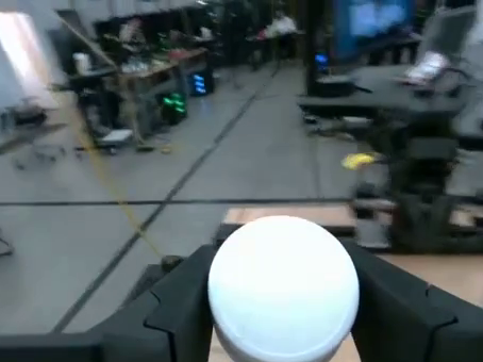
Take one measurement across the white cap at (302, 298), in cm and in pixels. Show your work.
True size ≈ 3.6 cm
Edge pixels: (209, 298), (357, 298)
Apparent size = 357 - 209 = 148 px
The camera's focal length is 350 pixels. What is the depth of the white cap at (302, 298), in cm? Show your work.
Distance from the camera = focal length × true size / apparent size = 350 × 3.6 / 148 = 8.5 cm
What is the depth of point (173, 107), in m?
4.909
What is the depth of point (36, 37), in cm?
475.7
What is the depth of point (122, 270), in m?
2.097
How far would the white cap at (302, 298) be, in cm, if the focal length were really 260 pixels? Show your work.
Distance from the camera = focal length × true size / apparent size = 260 × 3.6 / 148 = 6.3 cm
